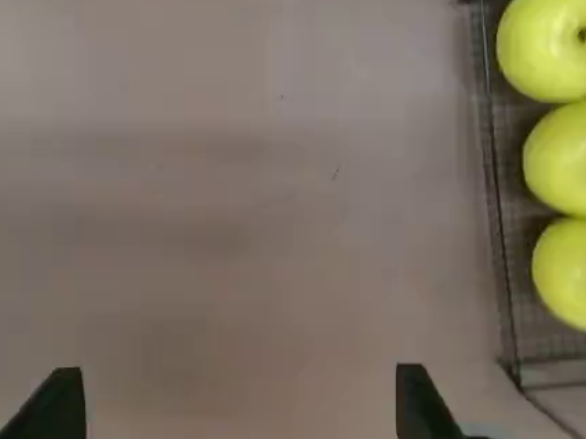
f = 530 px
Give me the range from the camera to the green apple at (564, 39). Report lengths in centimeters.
Approximately 43.6 cm.
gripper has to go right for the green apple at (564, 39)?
Yes
